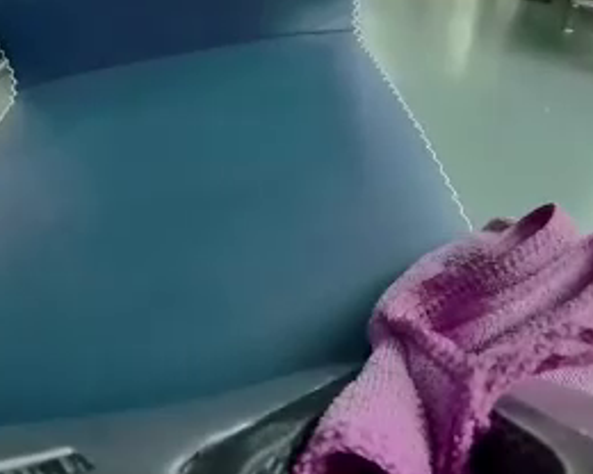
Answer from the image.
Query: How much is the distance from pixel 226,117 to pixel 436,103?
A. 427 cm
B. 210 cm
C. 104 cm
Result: C
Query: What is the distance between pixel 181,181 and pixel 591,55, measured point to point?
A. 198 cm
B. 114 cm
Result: A
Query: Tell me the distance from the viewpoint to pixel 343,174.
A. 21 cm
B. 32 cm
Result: A
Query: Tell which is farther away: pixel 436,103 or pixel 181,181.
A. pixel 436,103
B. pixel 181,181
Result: A
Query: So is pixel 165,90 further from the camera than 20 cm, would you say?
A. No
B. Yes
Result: B
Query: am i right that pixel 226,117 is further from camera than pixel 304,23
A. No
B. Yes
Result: A
